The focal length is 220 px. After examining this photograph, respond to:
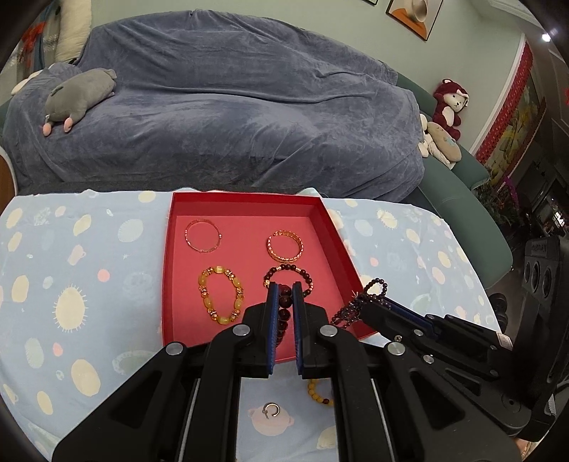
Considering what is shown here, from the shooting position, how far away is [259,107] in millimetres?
851

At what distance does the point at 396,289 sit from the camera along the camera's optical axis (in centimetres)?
34.9

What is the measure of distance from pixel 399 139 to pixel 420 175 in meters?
0.24

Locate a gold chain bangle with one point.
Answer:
[285,245]

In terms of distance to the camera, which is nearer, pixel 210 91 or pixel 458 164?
pixel 210 91

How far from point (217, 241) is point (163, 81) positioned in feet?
3.43

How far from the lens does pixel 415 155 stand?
107.1 cm

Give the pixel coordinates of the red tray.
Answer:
[339,266]

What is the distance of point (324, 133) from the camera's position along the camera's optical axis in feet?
2.86

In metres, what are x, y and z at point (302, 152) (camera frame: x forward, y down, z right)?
(0.827, -0.310, 0.070)

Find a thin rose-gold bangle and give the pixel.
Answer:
(203, 235)

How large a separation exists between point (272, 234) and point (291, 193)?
2.094 feet

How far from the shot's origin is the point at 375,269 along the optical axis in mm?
368

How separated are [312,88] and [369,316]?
122.3 centimetres

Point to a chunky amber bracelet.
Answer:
(221, 297)

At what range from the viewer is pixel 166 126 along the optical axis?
0.63m

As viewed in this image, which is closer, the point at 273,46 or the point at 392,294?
the point at 392,294

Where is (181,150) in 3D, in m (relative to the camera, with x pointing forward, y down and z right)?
(0.676, -0.283, -0.364)

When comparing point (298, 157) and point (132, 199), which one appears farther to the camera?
point (298, 157)

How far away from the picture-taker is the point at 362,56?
1.10m

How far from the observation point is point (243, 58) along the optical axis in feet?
2.78
